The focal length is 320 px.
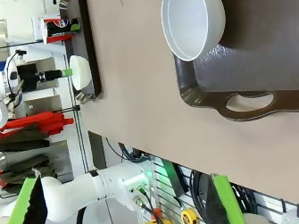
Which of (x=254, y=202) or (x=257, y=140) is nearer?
(x=257, y=140)

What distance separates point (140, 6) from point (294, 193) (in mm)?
457

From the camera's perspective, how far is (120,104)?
865mm

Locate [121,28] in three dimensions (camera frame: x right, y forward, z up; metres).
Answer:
(-0.064, 0.745, 0.198)

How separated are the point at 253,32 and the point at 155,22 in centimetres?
25.8

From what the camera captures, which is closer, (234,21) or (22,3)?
(234,21)

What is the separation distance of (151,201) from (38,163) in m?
3.83

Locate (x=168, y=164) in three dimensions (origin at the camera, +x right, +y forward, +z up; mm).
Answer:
(58, 974, -159)

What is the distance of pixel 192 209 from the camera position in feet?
2.99

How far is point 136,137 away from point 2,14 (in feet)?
13.53

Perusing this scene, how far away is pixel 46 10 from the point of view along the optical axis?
4.32 meters

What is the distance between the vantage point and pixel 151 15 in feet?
1.98

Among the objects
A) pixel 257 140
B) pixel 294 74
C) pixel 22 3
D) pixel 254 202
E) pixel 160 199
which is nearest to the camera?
pixel 294 74

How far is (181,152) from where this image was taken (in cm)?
61.6

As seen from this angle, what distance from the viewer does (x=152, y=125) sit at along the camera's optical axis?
703mm

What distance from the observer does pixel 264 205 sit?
2.079 feet

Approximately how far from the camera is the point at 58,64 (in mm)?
4478
